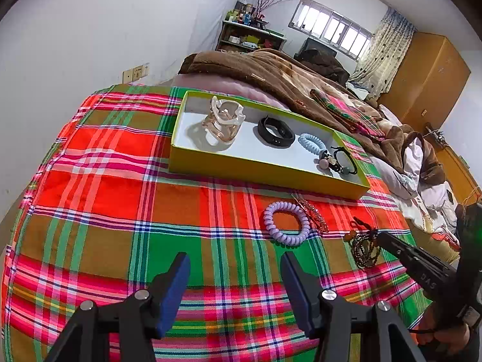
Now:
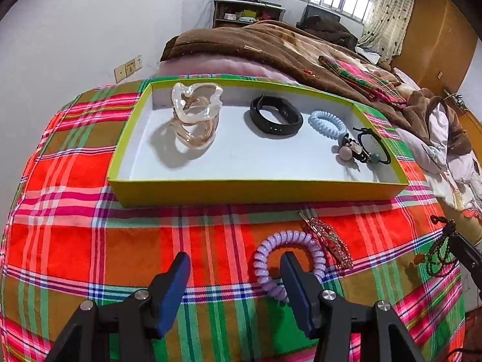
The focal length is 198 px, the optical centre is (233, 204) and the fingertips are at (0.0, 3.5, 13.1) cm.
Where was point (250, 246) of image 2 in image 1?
[260, 209]
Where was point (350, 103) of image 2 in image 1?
[331, 131]
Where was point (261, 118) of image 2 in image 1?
[266, 132]
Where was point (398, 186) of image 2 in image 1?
[361, 187]
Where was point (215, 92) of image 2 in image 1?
[238, 108]
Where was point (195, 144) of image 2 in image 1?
[223, 140]
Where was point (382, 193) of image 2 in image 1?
[349, 191]
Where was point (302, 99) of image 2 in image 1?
[295, 124]
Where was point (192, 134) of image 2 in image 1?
[222, 132]
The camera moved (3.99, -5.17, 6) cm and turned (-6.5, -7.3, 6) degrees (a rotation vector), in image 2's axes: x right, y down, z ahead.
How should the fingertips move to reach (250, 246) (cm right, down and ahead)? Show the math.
In image 1: (260, 209)
Lens distortion: small
Without the rotation = (260, 209) rotated by (6.5, 7.3, -6) degrees = (286, 182)
Shift in y = 182 - 246 = -64 px
Pixels from centre = 182 - 204 = -22 px
Depth = (focal length · move down - pixels from centre · move ahead) / shift = (198 · (-5.17) - (-22) · 6) / (-64) = (-1023.66 - (-132)) / (-64) = -891.66 / (-64) = 13.9 cm
Right of the camera = (x - centre x) · depth / focal length = (250 - 233) · 13.9 / 198 = 1.2 cm
Down from the camera = (y - centre y) · depth / focal length = (246 - 204) · 13.9 / 198 = 2.9 cm
Offset = (right, down, depth) - fingertips = (1.2, 2.9, 13.9) - (0.0, 3.5, 13.1) = (1.2, -0.6, 0.8) cm
Would closing now pinch that exact spot? maybe
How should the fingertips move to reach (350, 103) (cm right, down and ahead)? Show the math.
In image 1: (331, 131)
Lens distortion: too large to triangulate
Estimated depth ≈ 22.2 cm
Right of the camera ≈ 16.7 cm
Down from the camera ≈ -14.6 cm
Offset = (right, down, depth) - fingertips = (16.7, -14.6, 22.2) - (0.0, 3.5, 13.1) = (16.7, -18.1, 9.1) cm
Would closing now pinch that exact spot? no
